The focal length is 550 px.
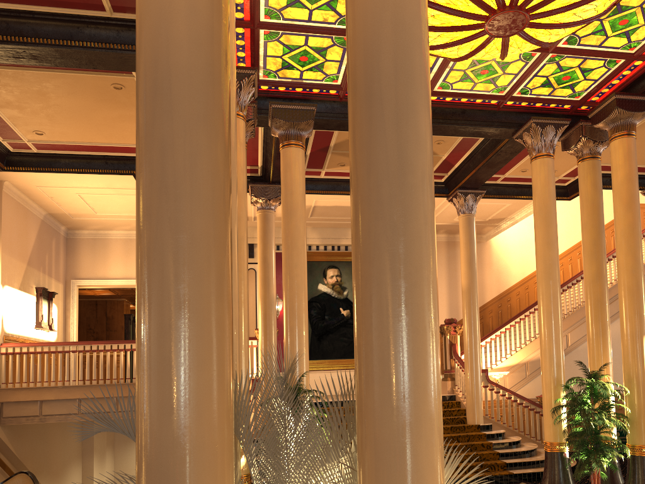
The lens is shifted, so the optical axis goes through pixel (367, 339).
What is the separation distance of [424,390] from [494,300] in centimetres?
1566

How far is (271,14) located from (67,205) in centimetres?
892

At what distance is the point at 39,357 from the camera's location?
11098 mm

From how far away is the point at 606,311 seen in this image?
338 inches

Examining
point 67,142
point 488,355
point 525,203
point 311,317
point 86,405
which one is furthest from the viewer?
point 311,317

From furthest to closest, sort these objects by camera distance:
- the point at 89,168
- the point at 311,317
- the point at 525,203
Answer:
1. the point at 311,317
2. the point at 525,203
3. the point at 89,168

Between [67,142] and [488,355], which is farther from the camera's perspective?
[488,355]

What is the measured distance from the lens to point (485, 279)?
17217mm

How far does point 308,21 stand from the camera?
6379 mm

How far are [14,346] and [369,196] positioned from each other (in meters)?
11.3

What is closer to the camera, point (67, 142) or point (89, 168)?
point (67, 142)

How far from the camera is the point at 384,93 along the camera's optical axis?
214 cm

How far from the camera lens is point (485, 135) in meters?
8.98

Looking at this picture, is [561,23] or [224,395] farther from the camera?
[561,23]

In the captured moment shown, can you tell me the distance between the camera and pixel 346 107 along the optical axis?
821 cm

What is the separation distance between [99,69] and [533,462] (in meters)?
9.28

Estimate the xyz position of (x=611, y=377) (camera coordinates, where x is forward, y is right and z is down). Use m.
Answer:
(8.53, 3.85, 0.58)

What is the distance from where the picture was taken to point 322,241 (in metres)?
15.7

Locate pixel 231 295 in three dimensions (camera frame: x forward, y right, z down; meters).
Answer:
(2.11, -0.52, -0.17)

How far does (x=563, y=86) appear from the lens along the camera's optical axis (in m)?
8.09

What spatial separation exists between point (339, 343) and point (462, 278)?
17.2 feet

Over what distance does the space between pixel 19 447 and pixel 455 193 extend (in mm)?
10753

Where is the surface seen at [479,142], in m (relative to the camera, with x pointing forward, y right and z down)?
(9.93, 2.02, -3.57)
